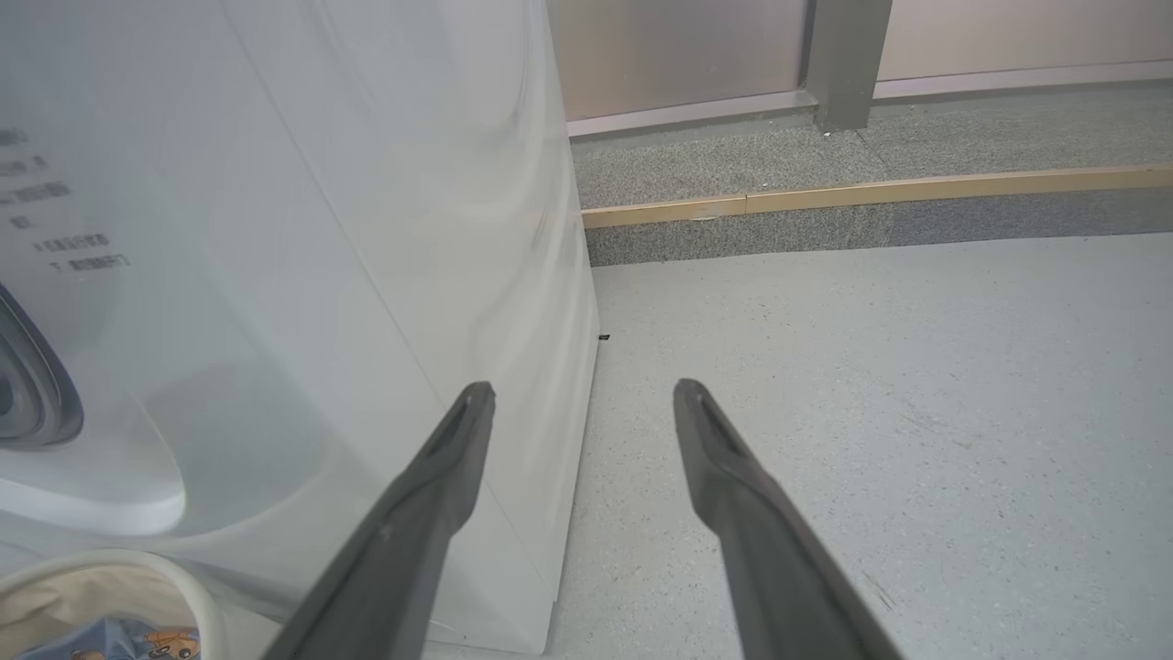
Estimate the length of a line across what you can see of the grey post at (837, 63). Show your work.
True span ≈ 12.9 cm
Opposite edges: (808, 61), (878, 67)
Apparent span = sqrt((878 - 808)^2 + (67 - 61)^2) = 70 px
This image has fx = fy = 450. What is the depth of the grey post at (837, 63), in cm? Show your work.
Depth = focal length * true span / apparent span = 450 * 12.9 / 70 = 82.9 cm
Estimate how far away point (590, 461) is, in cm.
55.5
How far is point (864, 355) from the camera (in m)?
0.606
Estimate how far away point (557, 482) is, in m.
0.445
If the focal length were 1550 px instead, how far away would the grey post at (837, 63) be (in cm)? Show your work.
Depth = focal length * true span / apparent span = 1550 * 12.9 / 70 = 285.6 cm
